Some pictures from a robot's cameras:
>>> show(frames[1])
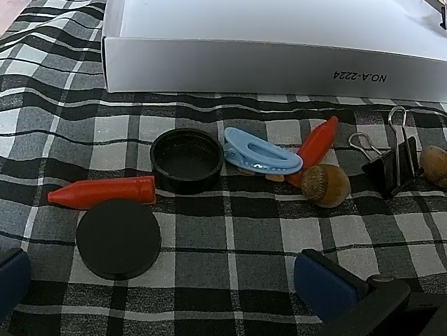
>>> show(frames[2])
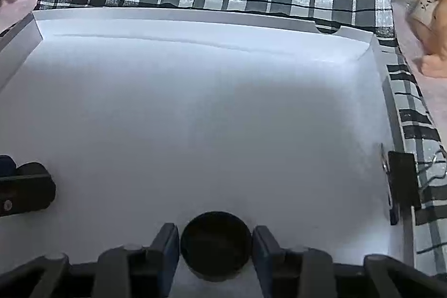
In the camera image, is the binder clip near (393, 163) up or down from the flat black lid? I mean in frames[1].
up

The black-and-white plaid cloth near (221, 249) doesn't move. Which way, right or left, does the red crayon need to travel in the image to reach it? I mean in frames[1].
right

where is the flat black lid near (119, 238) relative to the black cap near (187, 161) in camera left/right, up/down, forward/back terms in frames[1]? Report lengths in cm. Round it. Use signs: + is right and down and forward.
(-3, +3, -3)

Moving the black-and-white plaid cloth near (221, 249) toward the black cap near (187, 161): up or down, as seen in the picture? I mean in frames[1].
up

